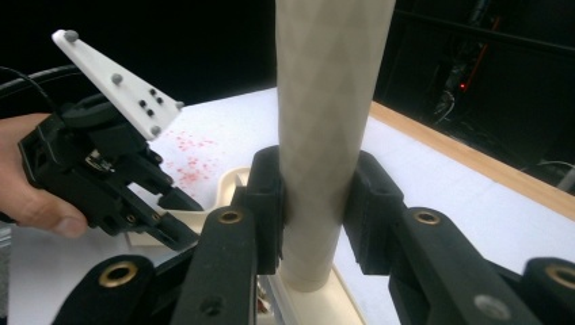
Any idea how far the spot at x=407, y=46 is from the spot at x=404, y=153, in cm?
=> 102.1 cm
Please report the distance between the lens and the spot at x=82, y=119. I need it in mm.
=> Roughly 178 mm from the viewpoint.
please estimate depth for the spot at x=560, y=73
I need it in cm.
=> Its depth is about 130.5 cm.
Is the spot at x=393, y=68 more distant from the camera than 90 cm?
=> yep
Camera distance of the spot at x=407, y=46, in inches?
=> I'd say 49.4 in.
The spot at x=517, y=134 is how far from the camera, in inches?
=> Maybe 59.9 in.
